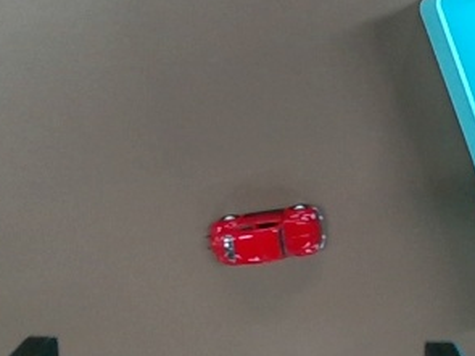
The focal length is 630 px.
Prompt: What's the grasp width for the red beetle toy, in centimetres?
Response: 3.9 centimetres

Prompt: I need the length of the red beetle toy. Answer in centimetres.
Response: 9.1 centimetres

